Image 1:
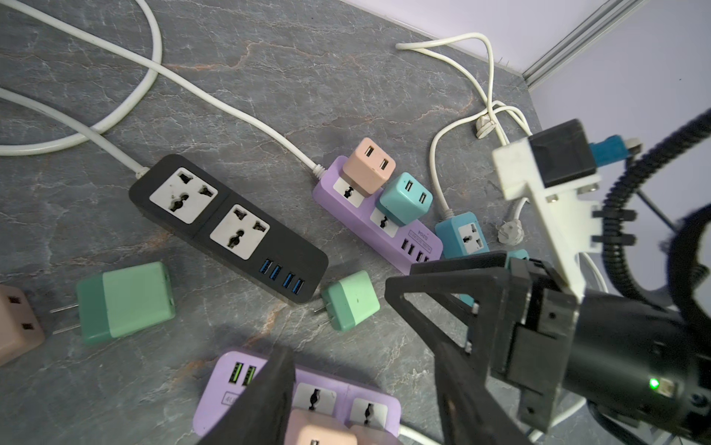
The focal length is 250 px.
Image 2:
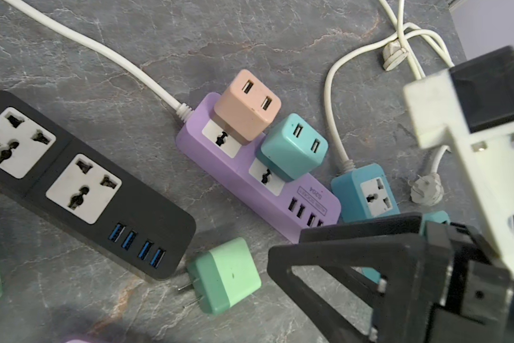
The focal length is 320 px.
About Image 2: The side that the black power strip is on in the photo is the left.
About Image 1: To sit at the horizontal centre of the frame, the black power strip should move right.
